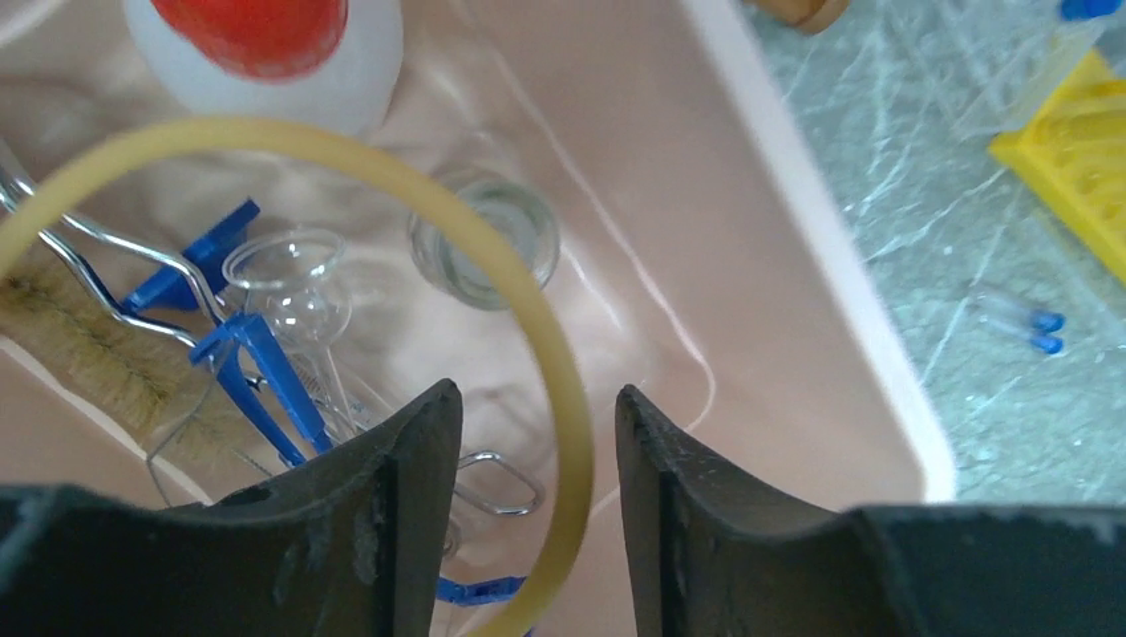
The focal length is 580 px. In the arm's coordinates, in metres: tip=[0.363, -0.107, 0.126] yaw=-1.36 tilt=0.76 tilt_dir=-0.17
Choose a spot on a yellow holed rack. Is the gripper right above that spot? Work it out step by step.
Yellow holed rack: pixel (1065, 153)
Spot straight below the gripper: (538, 389)
Error right in the picture ≈ 0.361 m
Error up in the picture ≈ 0.085 m
Picture right, in the arm's axes = (cos(yaw), sin(yaw)) = (cos(-1.36), sin(-1.36)) = (0.209, -0.978)
Picture up, in the arm's axes = (-sin(yaw), cos(yaw)) = (0.978, 0.209)
Move = error right · picture right + error up · picture up = 0.361 · (0.209, -0.978) + 0.085 · (0.978, 0.209) = (0.159, -0.335) m
Target = tip + move = (0.363, -0.107) + (0.159, -0.335) = (0.522, -0.442) m
Distance to move = √(0.159² + (-0.335)²) = 0.371 m
Lined up (within 0.02 m)? 0.371 ≥ 0.02, so no
